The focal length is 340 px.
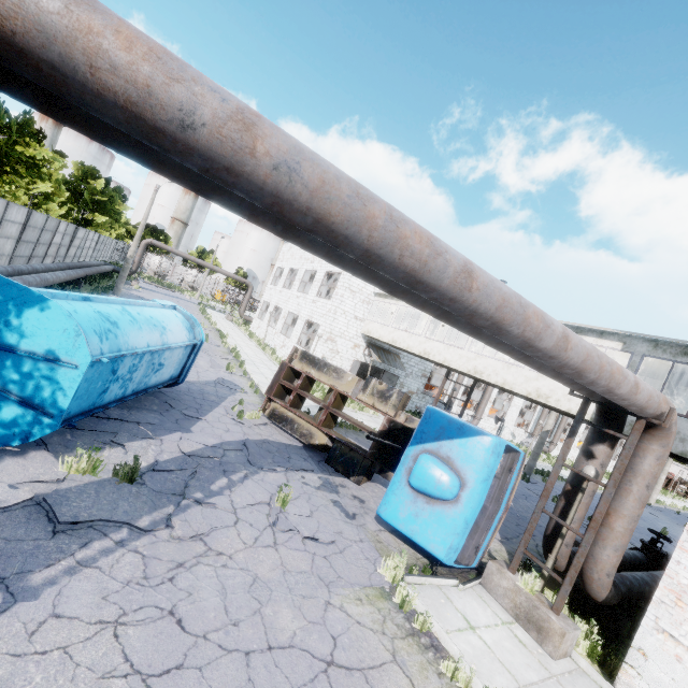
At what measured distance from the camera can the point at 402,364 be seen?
84.4 feet

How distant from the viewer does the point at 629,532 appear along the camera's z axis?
7.02 m

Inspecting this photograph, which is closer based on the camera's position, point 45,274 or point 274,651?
point 274,651

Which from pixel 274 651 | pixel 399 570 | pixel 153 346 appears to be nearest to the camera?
pixel 274 651

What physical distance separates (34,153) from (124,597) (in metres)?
22.7

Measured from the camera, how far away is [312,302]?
2688 cm

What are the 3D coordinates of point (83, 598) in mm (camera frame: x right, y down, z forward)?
(-3114, 3037, 4109)

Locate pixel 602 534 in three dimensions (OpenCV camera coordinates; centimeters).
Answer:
(542, 400, 721)

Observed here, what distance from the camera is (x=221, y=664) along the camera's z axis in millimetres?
4012

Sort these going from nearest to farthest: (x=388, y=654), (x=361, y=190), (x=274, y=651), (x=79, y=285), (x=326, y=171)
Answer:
1. (x=326, y=171)
2. (x=361, y=190)
3. (x=274, y=651)
4. (x=388, y=654)
5. (x=79, y=285)

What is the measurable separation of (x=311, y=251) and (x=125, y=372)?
605 cm

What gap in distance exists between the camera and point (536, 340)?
14.2 ft

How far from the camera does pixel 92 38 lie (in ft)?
6.25

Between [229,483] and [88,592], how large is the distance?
3.57 m

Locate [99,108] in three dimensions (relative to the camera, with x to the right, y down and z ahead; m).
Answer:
(-1.50, -1.45, 2.12)

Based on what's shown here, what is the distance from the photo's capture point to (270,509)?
7.35 meters

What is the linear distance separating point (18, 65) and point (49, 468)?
6250 mm

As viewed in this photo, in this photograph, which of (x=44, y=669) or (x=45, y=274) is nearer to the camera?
(x=44, y=669)

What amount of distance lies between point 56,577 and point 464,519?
669 centimetres

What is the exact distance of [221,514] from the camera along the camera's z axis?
6.59 m

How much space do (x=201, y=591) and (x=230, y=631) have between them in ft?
2.29

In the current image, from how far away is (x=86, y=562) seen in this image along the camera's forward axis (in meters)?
4.56

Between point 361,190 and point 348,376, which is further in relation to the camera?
point 348,376
